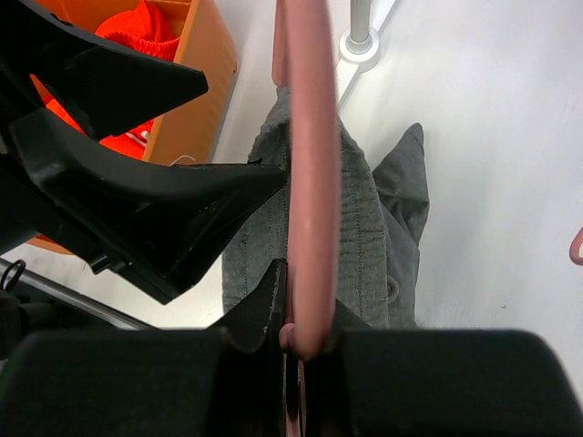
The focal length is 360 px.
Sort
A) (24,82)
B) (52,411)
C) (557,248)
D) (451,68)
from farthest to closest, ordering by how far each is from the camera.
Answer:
(451,68)
(557,248)
(24,82)
(52,411)

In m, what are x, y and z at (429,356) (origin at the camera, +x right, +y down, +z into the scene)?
(0.012, 0.012, 0.032)

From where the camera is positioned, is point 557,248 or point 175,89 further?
point 557,248

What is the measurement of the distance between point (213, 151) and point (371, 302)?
0.383 meters

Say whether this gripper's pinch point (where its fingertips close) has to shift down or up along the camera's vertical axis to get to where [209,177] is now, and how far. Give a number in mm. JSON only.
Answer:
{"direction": "up", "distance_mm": 38}

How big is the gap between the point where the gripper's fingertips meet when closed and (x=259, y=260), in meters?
0.096

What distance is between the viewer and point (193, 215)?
0.157m

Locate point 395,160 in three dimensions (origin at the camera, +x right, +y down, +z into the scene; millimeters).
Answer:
(126, -77, 446)

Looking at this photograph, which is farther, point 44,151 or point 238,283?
point 238,283

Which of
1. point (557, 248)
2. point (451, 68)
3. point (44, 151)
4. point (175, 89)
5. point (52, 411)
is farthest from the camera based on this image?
point (451, 68)

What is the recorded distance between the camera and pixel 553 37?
46.0 centimetres

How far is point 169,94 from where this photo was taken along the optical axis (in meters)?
0.216

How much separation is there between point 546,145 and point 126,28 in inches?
22.66

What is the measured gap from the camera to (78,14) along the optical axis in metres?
0.521

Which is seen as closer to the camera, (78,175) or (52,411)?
(52,411)

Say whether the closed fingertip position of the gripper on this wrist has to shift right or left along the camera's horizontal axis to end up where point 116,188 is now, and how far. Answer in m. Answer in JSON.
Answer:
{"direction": "left", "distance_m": 0.049}

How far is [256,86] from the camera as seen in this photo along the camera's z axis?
534 mm

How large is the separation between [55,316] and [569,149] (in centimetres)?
73.8

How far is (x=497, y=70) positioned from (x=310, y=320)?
0.523 metres

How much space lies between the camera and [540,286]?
421 millimetres

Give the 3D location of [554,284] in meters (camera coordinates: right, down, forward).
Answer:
(0.307, 0.074, 0.418)

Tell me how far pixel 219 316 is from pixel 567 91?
0.542 metres

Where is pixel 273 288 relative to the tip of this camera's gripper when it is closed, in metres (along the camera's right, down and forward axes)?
(-0.005, 0.001, -0.039)

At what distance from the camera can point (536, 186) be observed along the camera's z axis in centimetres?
43.8

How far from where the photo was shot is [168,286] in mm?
156

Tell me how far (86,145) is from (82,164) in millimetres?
12

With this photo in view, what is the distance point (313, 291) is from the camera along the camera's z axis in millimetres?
73
